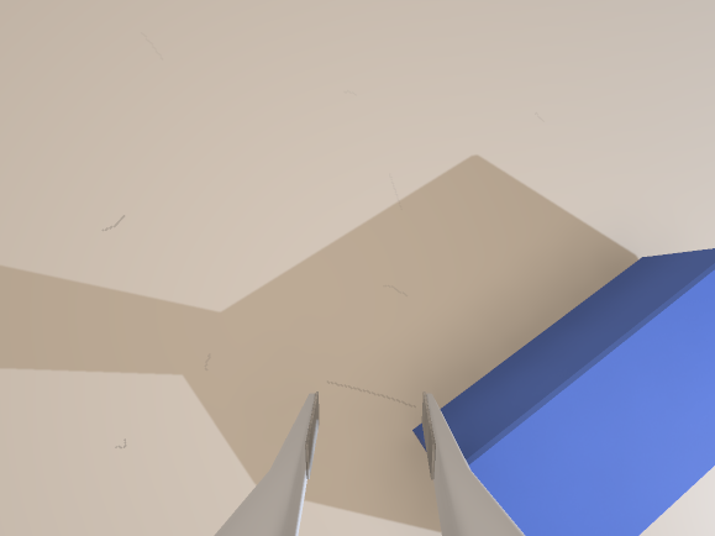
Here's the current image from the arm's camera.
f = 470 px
Camera view: the block left or right of the gripper?
Options: left | right
Answer: right
Is the target, pixel column 308, row 126, left or right of where the fingers are?
Options: right | left
Answer: left
Which side would I find pixel column 283, row 6 on relative to my fingers, left or right?
Options: left | right
Answer: left
